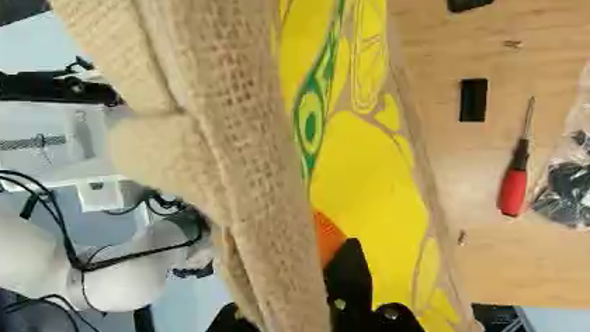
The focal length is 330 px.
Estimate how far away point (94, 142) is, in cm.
82.1
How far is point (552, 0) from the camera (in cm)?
45.2
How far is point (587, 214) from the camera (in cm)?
47.6
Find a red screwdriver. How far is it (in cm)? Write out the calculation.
Position in the image: (514, 184)
Opposite edges: (508, 216), (531, 97)
Apparent span = √((531 - 508)² + (216 - 97)²) = 121 px
Actual span ≈ 17.5 cm
Depth = focal length · actual span / apparent span = 330 · 17.5 / 121 = 47.7 cm
